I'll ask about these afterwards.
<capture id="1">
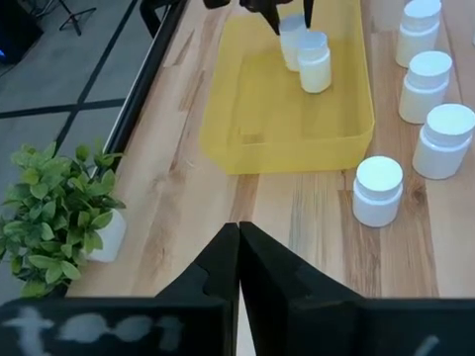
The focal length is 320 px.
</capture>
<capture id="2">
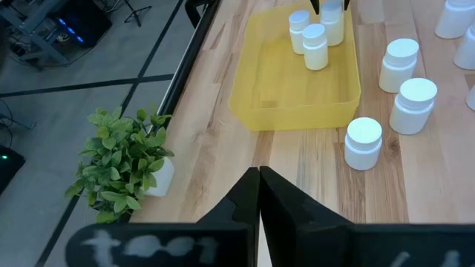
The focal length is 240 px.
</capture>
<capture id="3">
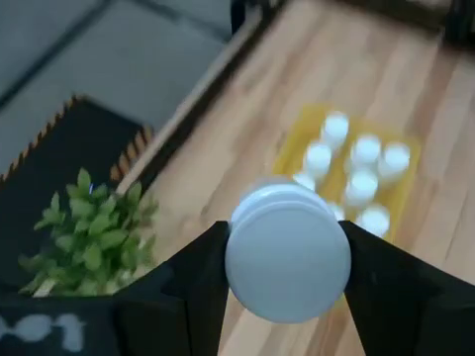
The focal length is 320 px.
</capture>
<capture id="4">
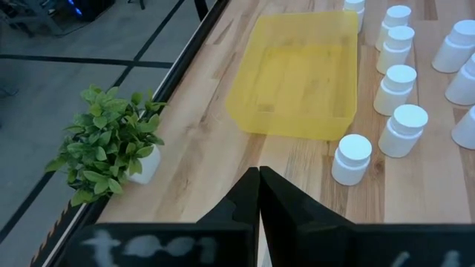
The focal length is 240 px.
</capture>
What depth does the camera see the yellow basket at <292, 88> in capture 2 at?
432 mm
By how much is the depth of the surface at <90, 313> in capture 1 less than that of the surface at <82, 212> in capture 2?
1434 mm
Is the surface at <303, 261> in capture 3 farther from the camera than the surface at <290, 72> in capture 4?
no
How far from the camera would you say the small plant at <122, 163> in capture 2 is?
327 mm
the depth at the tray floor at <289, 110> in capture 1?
443 mm
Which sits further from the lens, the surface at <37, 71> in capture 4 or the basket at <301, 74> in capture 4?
the surface at <37, 71> in capture 4
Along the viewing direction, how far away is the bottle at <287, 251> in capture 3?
85 mm
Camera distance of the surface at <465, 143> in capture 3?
515 mm
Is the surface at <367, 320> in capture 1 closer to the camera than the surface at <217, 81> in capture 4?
yes
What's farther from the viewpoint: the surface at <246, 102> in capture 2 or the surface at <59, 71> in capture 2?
the surface at <59, 71> in capture 2
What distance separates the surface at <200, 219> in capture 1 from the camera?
390 mm
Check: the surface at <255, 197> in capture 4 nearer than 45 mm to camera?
no
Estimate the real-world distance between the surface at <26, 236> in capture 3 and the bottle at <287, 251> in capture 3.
1493 mm
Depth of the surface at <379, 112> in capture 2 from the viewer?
352 mm
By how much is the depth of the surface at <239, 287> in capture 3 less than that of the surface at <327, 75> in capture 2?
332 mm
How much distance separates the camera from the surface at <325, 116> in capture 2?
341 mm
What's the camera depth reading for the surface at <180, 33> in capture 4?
2117 mm
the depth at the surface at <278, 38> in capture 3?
636 mm
